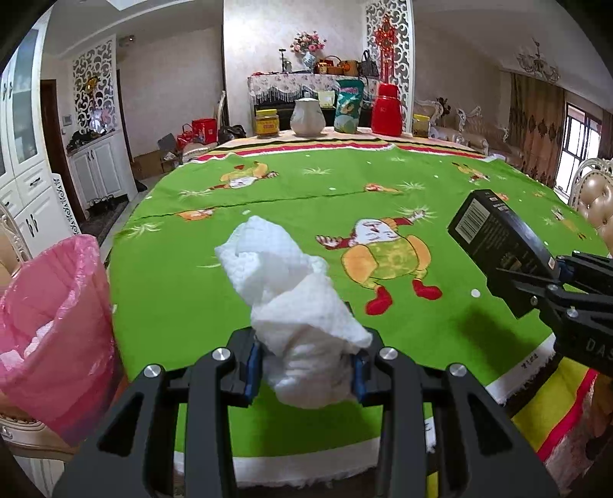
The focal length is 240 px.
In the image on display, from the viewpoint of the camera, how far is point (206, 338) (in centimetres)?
15.6

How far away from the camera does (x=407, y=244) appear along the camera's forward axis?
243mm

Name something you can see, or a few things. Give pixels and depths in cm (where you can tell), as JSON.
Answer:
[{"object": "bin", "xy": [58, 307]}, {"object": "tissue", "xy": [303, 326], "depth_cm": 7.4}]

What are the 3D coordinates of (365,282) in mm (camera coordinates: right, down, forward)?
(52, 26, 200)

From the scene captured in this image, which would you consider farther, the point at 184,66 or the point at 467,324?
the point at 184,66

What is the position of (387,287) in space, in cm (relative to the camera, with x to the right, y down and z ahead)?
(7.0, 3.1, 19.3)

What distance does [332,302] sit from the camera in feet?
0.273

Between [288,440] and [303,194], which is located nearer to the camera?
[288,440]

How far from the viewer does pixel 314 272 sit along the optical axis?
9.4 cm

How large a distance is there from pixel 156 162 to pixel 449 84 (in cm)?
511.7

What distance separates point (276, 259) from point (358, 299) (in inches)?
4.46

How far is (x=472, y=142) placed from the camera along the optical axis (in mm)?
2856

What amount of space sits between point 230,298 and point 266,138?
28.60 inches

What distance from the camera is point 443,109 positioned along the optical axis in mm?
2825

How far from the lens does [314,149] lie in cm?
59.6

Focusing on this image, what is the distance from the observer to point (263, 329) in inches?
3.06

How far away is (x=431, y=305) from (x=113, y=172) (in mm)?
3369

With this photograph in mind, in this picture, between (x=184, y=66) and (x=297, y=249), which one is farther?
(x=184, y=66)
